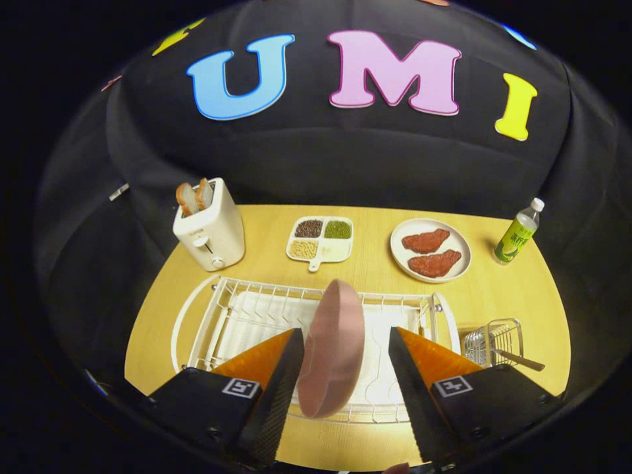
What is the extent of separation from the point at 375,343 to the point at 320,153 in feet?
1.804

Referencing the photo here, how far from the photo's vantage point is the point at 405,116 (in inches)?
17.37

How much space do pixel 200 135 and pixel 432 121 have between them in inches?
26.61

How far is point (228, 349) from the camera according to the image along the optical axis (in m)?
0.332

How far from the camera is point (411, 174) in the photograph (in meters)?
0.575

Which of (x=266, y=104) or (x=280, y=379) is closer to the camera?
(x=280, y=379)

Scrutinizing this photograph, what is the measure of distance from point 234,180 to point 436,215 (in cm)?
65.4

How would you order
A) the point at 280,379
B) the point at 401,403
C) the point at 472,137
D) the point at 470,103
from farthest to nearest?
the point at 472,137 > the point at 470,103 > the point at 401,403 > the point at 280,379

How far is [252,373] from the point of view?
80 mm

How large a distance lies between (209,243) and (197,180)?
42.3 cm

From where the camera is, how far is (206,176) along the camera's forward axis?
663 millimetres

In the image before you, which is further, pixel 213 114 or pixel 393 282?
pixel 213 114

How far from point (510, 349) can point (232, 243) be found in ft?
2.123

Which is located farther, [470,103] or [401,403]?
[470,103]

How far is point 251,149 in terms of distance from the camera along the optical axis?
0.576m

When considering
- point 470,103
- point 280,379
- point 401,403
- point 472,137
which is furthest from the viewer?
point 472,137

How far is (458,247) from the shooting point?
447 millimetres

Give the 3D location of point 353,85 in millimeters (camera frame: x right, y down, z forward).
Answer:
(71, -428, 398)

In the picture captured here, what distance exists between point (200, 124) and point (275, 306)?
62.4 cm

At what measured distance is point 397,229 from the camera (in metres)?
0.498

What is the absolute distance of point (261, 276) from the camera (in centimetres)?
46.9

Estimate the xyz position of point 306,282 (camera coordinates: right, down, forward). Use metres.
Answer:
(-0.022, 0.108, 0.443)

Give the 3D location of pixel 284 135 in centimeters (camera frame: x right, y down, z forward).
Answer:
(-9.8, -32.0, 53.5)
